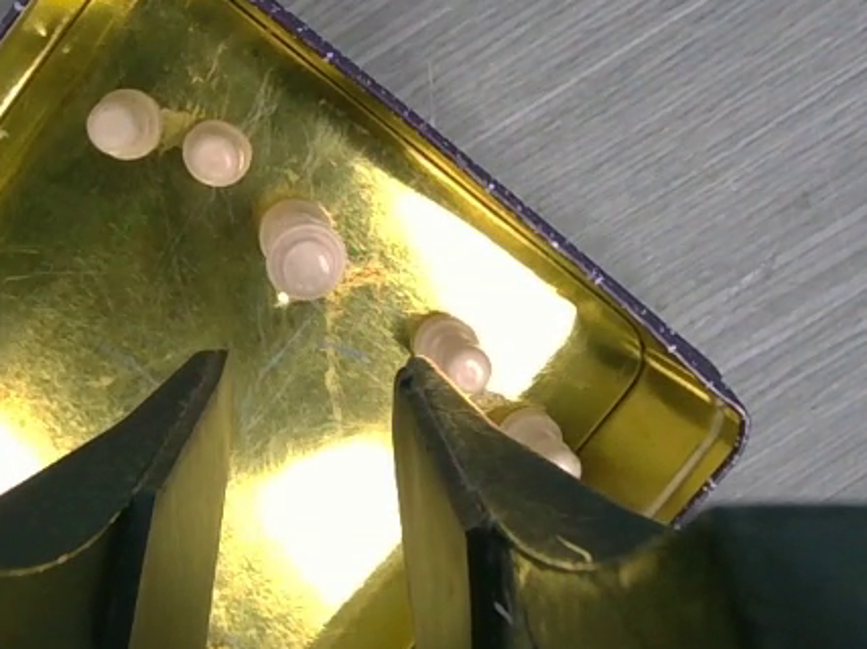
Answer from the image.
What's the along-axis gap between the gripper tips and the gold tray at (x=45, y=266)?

The gold tray at (x=45, y=266) is 58 mm ahead.

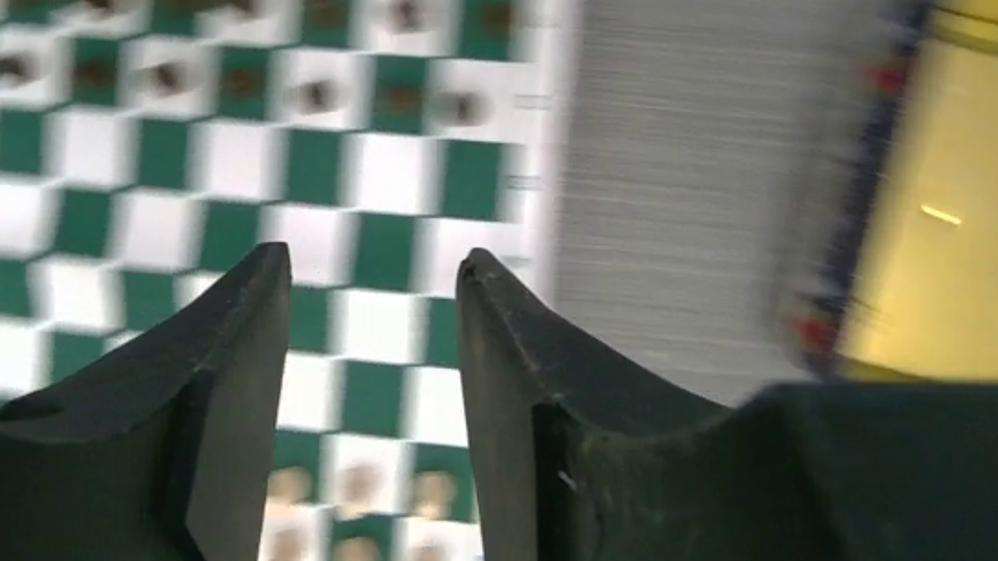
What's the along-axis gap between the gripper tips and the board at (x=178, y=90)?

The board at (x=178, y=90) is 191 mm ahead.

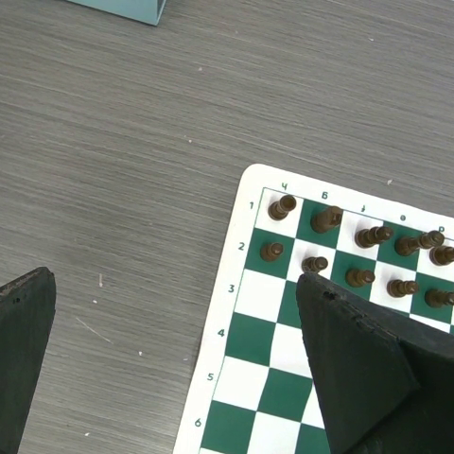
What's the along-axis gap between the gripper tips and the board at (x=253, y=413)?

The board at (x=253, y=413) is 13 mm ahead.

